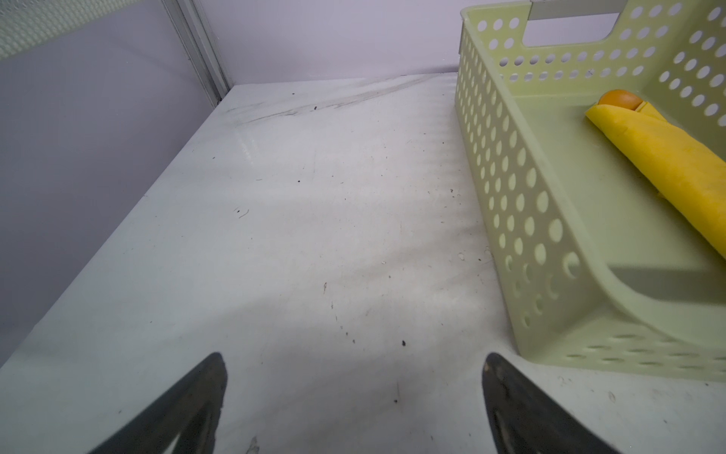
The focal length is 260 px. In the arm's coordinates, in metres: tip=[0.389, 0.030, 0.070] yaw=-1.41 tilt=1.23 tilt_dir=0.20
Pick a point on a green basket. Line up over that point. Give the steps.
Green basket: pixel (613, 229)
Where the gripper would land: (365, 403)
Error right in the image ≈ 0.174 m
Error up in the image ≈ 0.086 m
Image right, in the arm's axes = (cos(yaw), sin(yaw)) = (cos(-1.41), sin(-1.41)) = (0.160, -0.987)
Image up, in the arm's axes = (-sin(yaw), cos(yaw)) = (0.987, 0.160)
Move = error right × image right + error up × image up = 0.174 × (0.160, -0.987) + 0.086 × (0.987, 0.160) = (0.113, -0.158) m
Target = tip + move = (0.389, 0.030) + (0.113, -0.158) = (0.502, -0.128) m
Length of the move = √(0.113² + (-0.158)²) = 0.194 m
Already lined up (within 0.02 m)? 0.194 ≥ 0.02, so no
